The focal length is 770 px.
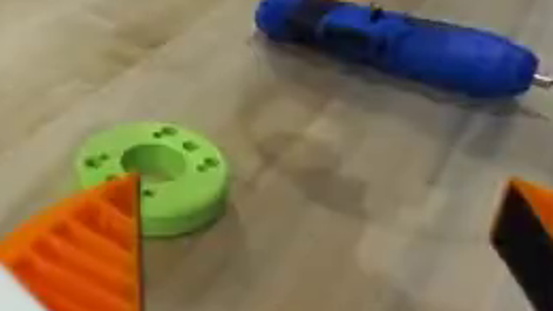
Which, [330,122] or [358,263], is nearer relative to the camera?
[358,263]

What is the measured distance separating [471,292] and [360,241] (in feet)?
0.205

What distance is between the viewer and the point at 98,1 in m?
0.649

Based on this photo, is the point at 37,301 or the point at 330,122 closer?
the point at 37,301

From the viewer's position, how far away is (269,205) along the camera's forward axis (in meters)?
0.462

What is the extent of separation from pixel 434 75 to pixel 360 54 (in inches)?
2.21

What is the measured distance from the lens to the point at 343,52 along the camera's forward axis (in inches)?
24.04

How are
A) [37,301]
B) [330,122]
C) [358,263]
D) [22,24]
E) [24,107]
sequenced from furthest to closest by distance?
1. [22,24]
2. [330,122]
3. [24,107]
4. [358,263]
5. [37,301]

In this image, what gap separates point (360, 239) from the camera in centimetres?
45.1

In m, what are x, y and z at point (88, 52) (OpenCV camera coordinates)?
(-0.143, -0.079, 0.575)

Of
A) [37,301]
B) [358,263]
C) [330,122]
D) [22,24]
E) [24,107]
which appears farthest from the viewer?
[22,24]

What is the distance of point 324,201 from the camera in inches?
18.68

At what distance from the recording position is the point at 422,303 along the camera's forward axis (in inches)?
16.49

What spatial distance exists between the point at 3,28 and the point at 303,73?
235 millimetres

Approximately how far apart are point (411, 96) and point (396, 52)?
0.113ft

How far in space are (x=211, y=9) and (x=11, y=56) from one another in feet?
0.610

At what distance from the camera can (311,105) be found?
1.841ft

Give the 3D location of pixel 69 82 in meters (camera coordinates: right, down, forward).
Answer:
(-0.147, -0.053, 0.537)

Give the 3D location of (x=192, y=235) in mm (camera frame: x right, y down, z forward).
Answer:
(-47, 44, 429)

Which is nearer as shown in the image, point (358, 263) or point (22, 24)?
point (358, 263)

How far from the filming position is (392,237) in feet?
1.502

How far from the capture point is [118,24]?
2.026 ft

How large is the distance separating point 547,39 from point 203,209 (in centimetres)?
40.9
